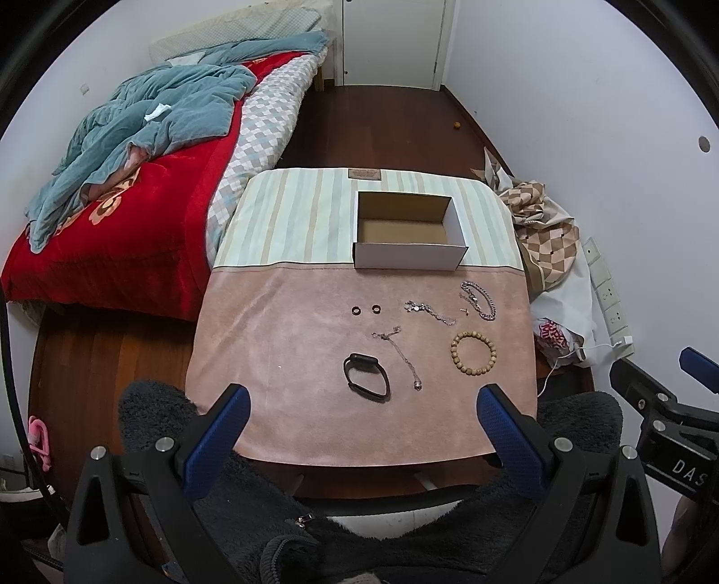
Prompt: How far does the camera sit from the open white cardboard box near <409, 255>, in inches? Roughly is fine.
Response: 17 inches

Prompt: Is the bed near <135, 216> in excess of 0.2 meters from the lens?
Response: yes

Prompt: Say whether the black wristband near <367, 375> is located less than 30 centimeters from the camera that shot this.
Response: no

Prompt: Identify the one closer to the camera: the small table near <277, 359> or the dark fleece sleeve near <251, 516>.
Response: the dark fleece sleeve

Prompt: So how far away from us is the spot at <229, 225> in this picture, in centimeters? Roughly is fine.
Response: 51 centimeters

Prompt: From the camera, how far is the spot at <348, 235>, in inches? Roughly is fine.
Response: 19 inches

